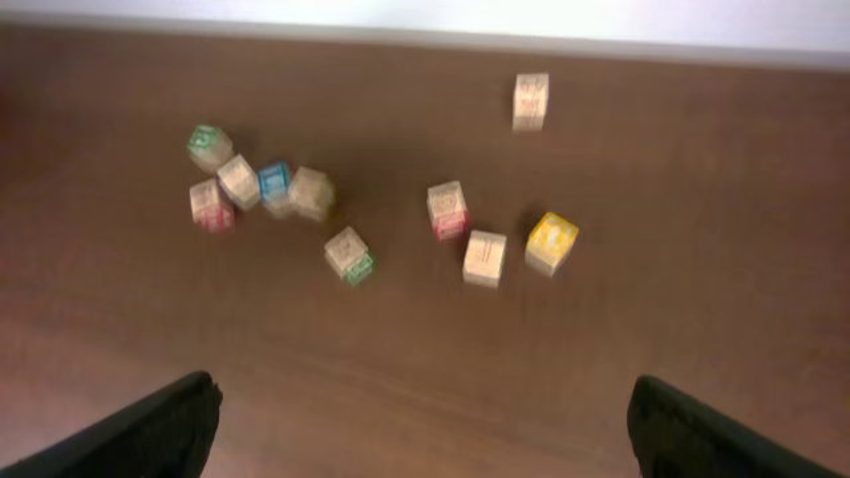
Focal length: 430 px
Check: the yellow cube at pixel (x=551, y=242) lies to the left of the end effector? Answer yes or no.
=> no
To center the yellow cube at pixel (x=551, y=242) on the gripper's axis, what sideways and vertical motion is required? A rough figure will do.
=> You'd move 11 centimetres right and 8 centimetres down.
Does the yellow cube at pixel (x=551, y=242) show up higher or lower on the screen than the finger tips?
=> The yellow cube at pixel (x=551, y=242) is higher in the image.
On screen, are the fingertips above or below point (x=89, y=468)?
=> The fingertips appear above point (x=89, y=468) in the image.
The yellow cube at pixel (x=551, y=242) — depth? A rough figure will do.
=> Somewhere near 35 centimetres.
